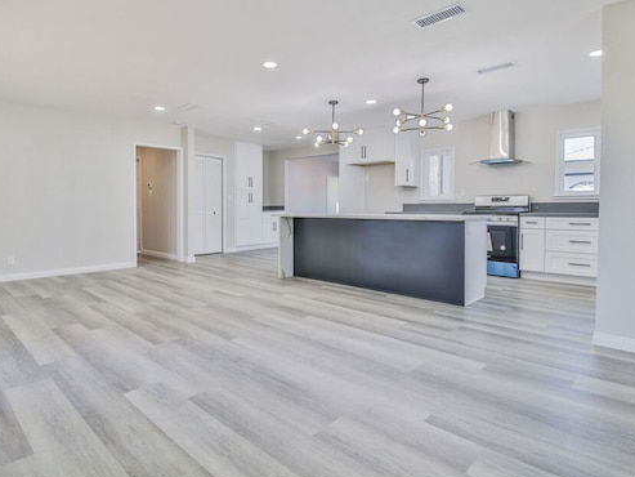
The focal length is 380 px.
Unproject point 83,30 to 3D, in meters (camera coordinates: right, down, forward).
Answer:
(-1.96, -1.74, 2.98)

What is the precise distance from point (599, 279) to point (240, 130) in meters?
6.11

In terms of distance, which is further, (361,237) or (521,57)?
(361,237)

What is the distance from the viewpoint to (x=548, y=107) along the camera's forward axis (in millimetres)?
5814

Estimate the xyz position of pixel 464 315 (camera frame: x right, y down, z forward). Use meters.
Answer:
(1.37, 0.71, 3.71)

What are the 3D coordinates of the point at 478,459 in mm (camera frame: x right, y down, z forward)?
(645, 892, 1630)

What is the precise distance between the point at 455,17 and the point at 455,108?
3.02 metres

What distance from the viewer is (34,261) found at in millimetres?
5255

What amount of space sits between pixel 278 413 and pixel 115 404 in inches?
34.0

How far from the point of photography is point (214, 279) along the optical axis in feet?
17.5

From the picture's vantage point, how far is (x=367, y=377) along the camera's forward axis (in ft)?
7.75

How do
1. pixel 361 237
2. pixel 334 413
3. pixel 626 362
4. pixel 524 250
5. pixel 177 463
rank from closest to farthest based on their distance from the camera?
pixel 177 463
pixel 334 413
pixel 626 362
pixel 361 237
pixel 524 250

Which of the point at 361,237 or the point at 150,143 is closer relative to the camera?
the point at 361,237

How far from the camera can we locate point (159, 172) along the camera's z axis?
24.6ft

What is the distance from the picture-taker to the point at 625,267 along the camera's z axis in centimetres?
294

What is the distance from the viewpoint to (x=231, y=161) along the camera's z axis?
8259 mm

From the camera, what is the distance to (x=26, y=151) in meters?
5.08

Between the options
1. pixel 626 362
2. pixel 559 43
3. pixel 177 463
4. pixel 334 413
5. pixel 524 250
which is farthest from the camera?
pixel 524 250

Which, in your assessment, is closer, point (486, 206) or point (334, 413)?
point (334, 413)

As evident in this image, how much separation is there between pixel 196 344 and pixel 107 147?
4.57m

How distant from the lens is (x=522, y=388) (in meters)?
2.27

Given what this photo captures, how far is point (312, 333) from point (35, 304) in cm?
300

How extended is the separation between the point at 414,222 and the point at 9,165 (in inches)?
214
